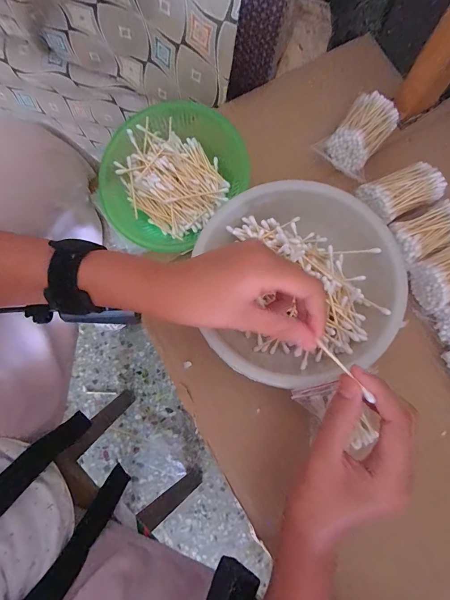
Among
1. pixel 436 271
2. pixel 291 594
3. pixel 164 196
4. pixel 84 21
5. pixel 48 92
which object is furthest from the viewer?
pixel 48 92

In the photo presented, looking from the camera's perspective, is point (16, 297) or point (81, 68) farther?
point (81, 68)

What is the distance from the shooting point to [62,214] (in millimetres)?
313

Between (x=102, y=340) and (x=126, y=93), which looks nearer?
(x=126, y=93)

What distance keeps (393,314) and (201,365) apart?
0.640 feet

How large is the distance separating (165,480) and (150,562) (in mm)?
368

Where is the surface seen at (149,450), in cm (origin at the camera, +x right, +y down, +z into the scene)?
(-17.8, 35.4, 73.6)

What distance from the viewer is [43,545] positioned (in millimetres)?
314

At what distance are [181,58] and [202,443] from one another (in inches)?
28.92

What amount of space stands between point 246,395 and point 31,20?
523 mm

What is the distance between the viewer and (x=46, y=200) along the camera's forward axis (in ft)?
0.990

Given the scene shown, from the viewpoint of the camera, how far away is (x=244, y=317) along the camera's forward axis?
0.755ft

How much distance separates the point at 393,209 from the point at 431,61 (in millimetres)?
161

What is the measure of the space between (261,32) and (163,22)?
0.115m

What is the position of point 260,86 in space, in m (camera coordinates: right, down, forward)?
(0.046, -0.275, 0.401)

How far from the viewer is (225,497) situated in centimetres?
71.7

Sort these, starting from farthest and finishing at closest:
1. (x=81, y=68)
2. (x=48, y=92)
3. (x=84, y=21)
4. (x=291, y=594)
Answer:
(x=48, y=92)
(x=81, y=68)
(x=84, y=21)
(x=291, y=594)

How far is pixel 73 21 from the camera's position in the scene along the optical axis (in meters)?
0.389

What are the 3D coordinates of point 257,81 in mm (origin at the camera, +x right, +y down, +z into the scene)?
(41, -278, 395)

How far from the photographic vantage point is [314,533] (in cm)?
22.1

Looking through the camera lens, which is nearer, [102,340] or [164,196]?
[164,196]

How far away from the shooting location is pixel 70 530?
0.351 m

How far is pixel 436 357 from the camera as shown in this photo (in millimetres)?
348
